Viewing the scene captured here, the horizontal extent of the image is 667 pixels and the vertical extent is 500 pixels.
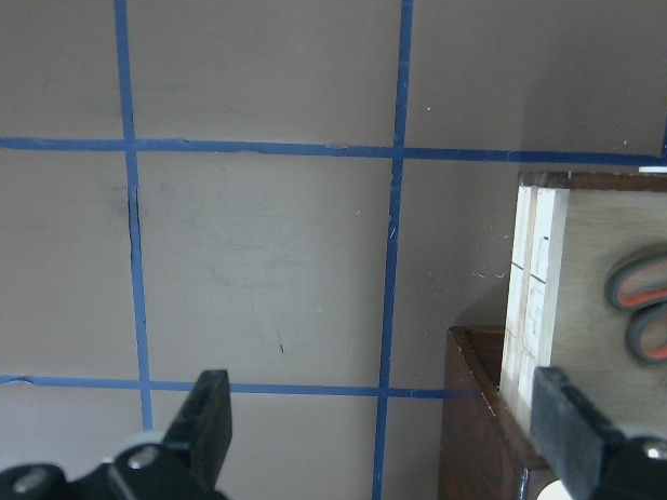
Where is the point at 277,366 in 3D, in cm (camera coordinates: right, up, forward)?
(-5.5, -11.5, 49.9)

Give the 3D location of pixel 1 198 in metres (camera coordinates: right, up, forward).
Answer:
(-0.302, 0.047, 0.466)

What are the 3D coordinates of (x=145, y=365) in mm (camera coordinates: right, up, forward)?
(-185, -114, 503)

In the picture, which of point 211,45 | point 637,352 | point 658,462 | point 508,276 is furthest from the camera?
point 508,276

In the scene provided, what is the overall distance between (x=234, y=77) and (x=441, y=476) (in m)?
0.430

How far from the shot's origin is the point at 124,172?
0.458m

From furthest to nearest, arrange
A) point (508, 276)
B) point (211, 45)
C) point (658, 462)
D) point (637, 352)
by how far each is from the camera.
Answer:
point (508, 276) > point (211, 45) > point (637, 352) > point (658, 462)

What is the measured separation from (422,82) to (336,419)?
13.13 inches

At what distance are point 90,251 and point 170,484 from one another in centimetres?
43.8

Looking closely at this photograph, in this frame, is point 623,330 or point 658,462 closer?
point 658,462

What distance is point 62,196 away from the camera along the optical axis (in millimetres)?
464

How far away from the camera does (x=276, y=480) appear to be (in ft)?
1.739

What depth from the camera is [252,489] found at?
0.533m

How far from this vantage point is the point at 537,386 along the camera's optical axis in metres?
0.135

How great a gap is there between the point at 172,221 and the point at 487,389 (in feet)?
1.006

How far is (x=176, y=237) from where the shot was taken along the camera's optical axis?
47.1 centimetres

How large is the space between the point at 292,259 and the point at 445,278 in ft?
0.476

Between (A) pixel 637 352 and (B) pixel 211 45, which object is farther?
(B) pixel 211 45

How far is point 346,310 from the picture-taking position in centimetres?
48.4

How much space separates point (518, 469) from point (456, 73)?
1.023ft

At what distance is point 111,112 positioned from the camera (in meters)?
0.445

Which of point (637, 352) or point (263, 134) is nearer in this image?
point (637, 352)

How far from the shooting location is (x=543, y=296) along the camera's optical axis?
300 mm
